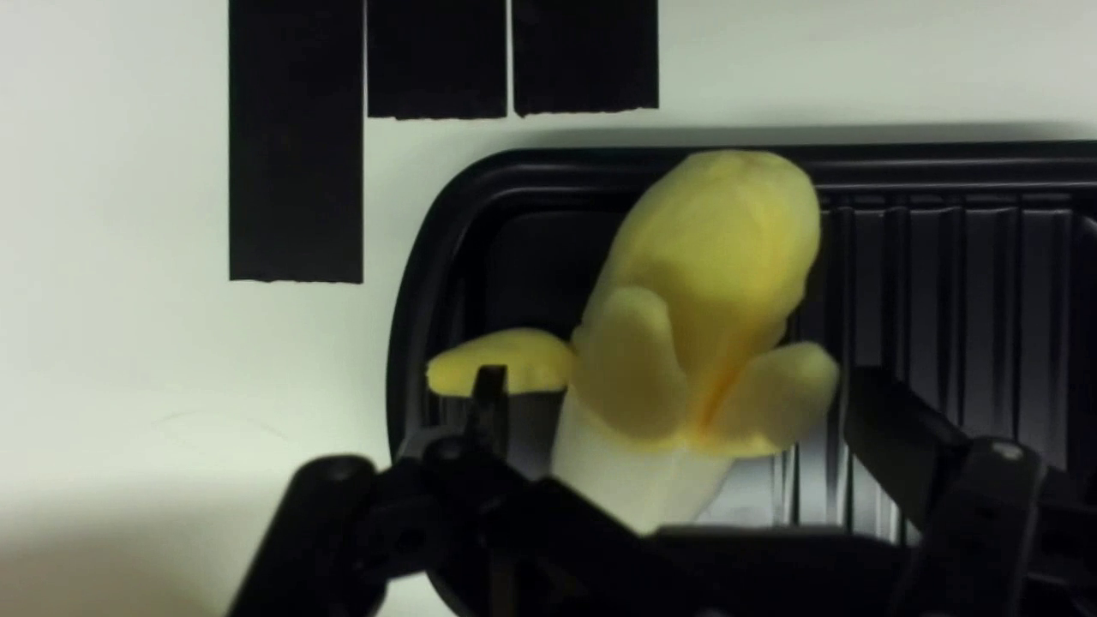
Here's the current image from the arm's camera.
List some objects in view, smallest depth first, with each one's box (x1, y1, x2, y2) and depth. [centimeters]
1. yellow peeled banana toy: [428, 151, 838, 533]; 15.1 cm
2. black plastic tray: [387, 142, 1097, 541]; 20.0 cm
3. black tape strip: [512, 0, 658, 116]; 21.4 cm
4. black tape strip: [366, 0, 507, 119]; 21.9 cm
5. black tape strip: [229, 0, 363, 283]; 22.4 cm

